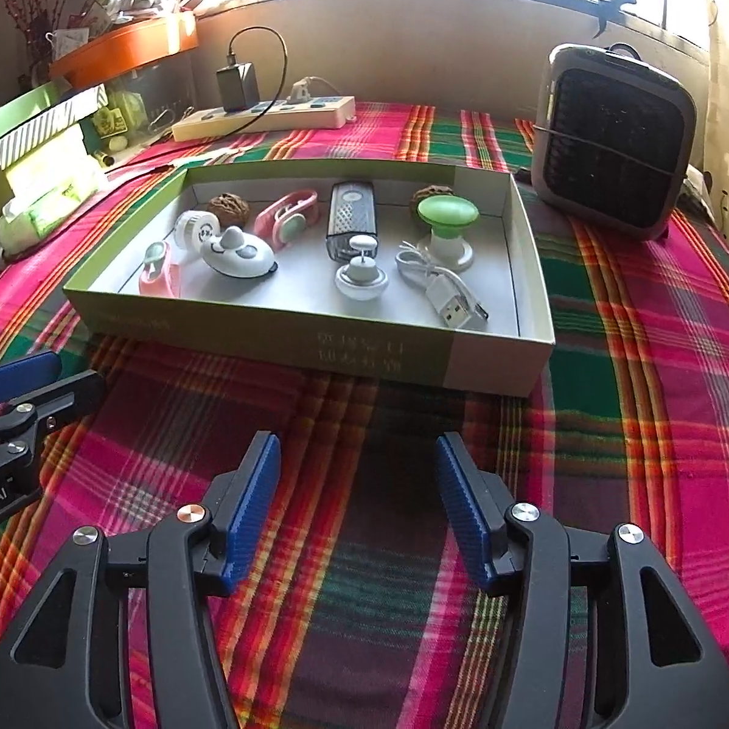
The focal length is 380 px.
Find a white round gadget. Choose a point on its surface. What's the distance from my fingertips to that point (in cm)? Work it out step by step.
Where the fingertips would meet: at (356, 449), depth ~ 12.9 cm
White round gadget: at (358, 279), depth ~ 17.7 cm
Ahead = object depth - fingertip depth = 17.7 - 12.9 = 4.8 cm
Right of the fingertips ~ 0.1 cm
Down from the fingertips ~ -6.8 cm
Total distance = sqrt(ahead**2 + right**2 + down**2) = sqrt(4.8**2 + 0.1**2 + (-6.8)**2) = 8.3 cm
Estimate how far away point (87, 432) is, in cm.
14.5
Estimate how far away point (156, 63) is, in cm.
42.3
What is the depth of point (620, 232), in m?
0.22
